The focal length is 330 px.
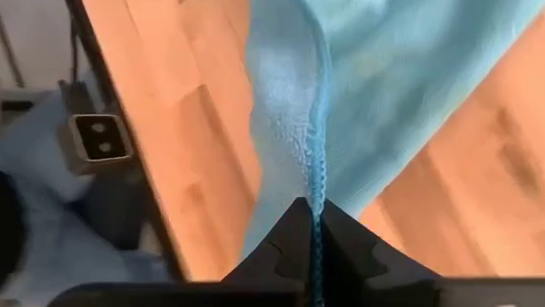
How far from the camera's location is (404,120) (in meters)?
0.193

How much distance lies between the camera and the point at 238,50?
24.8 centimetres

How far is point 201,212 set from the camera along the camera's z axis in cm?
27.5

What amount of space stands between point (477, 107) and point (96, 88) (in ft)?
1.019

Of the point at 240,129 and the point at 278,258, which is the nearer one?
the point at 278,258

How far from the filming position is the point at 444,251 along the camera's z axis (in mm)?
198

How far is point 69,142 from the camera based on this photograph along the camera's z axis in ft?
0.866

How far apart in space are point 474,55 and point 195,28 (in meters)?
0.197

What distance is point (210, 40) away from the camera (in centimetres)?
25.8

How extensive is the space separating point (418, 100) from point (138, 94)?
0.750ft

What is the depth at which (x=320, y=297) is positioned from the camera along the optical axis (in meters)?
0.087

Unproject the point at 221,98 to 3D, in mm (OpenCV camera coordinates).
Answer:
(-39, -43, 258)

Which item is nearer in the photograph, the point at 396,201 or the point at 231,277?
the point at 231,277

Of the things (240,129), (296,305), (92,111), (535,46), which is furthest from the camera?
(92,111)

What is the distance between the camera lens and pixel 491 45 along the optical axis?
175mm

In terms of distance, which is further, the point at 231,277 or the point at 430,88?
the point at 430,88

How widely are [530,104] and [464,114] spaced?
1.24 inches

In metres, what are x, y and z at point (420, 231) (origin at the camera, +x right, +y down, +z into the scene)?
(0.092, 0.048, 0.203)

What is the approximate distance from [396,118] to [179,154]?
0.175m

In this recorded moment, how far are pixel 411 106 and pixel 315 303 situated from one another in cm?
14.3

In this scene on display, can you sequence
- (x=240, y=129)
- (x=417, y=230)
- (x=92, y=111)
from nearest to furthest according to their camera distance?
(x=417, y=230), (x=240, y=129), (x=92, y=111)

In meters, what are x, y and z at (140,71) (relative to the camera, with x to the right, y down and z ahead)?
(-0.115, -0.071, 0.292)

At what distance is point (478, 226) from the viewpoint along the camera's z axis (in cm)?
18.8
